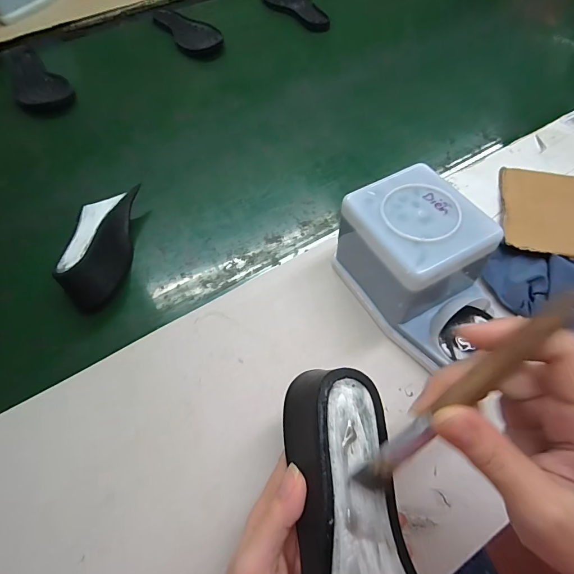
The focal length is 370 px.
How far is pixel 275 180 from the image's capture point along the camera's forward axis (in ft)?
1.71

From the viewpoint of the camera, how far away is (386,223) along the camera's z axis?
1.016 ft

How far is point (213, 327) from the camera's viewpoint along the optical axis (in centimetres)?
37.7

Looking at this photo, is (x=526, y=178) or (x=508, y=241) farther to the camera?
(x=526, y=178)

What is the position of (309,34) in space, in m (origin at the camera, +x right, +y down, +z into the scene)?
(0.045, -0.503, 0.728)

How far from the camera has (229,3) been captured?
2.641 feet

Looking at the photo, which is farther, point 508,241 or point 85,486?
point 508,241

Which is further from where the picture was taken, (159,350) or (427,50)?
(427,50)

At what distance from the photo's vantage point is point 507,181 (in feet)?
1.51

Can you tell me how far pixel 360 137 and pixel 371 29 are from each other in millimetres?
343

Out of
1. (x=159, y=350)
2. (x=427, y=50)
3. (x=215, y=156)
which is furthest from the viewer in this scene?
(x=427, y=50)

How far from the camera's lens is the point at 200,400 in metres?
0.34

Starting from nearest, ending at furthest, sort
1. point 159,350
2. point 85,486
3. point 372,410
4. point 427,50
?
point 372,410
point 85,486
point 159,350
point 427,50

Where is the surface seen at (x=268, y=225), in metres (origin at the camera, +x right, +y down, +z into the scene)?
(-0.024, -0.080, 0.474)

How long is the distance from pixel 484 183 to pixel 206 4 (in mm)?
737

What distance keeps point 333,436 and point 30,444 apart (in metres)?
0.27

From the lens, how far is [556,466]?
157 mm

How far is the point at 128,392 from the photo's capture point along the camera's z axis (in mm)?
334

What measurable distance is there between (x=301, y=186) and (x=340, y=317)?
22.3cm

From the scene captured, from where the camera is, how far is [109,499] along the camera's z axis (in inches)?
11.68

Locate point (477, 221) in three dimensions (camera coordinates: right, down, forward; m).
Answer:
(0.158, -0.055, 0.304)

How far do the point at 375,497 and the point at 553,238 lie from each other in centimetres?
34.6

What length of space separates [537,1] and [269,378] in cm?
140.2
